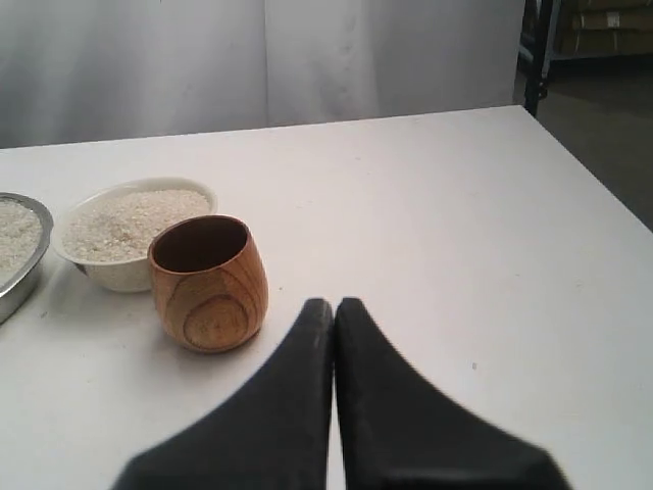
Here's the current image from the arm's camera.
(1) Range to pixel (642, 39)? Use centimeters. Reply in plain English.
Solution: I'd estimate 227.8 cm.
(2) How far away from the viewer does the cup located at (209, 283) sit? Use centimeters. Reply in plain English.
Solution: That's 30.9 cm.
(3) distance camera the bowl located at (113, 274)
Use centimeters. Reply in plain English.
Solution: Around 36.5 cm.
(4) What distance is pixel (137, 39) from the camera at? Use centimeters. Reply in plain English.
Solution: Depth: 78.5 cm.
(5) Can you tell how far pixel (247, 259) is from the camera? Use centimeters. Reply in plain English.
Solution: Looks like 32.6 cm.
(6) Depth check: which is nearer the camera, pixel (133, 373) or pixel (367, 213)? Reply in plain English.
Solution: The nearer one is pixel (133, 373).
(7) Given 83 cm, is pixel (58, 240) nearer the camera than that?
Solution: yes
